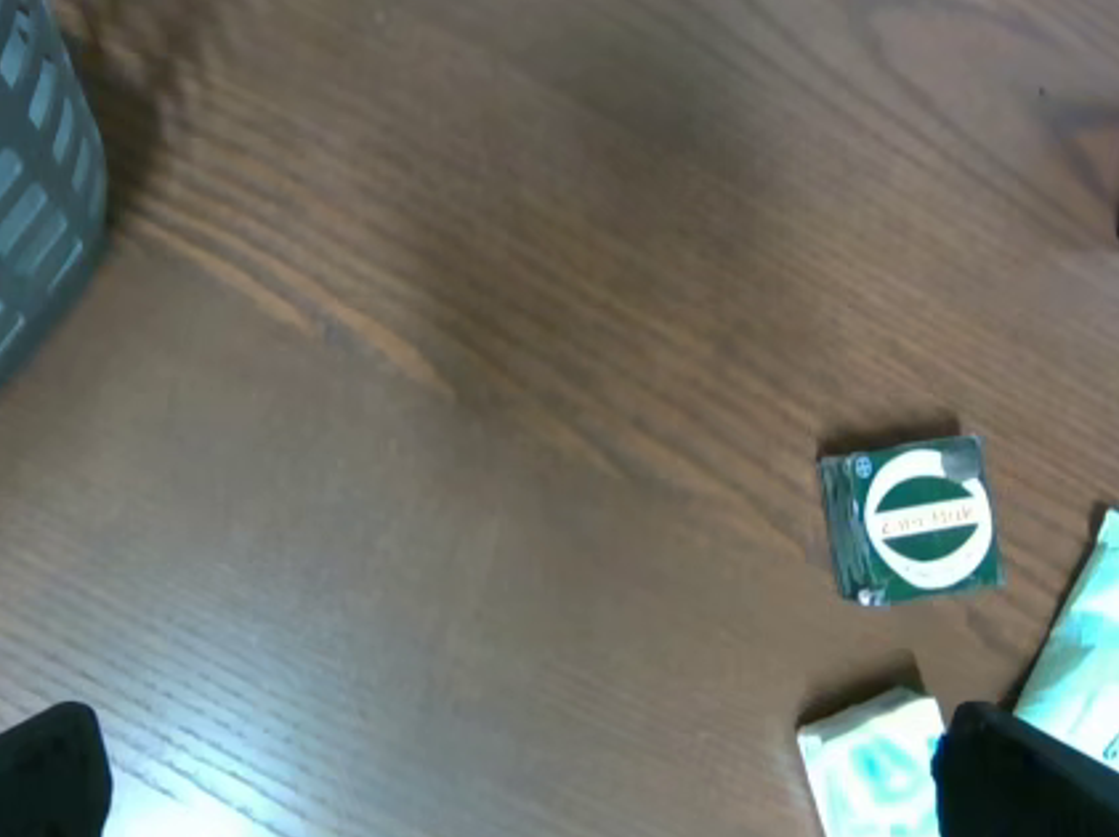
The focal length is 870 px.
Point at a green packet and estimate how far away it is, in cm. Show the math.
Location: (913, 530)
Edges: (831, 535), (991, 509)
Size in pixels = √((991 − 831)² + (535 − 509)²) = 162 px
Physical size ≈ 6.6 cm
Depth = focal length × physical size ÷ size in pixels = 870 × 6.6 ÷ 162 = 35.4 cm
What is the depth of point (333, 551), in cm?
33.3
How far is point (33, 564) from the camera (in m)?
0.315
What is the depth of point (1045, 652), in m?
0.370
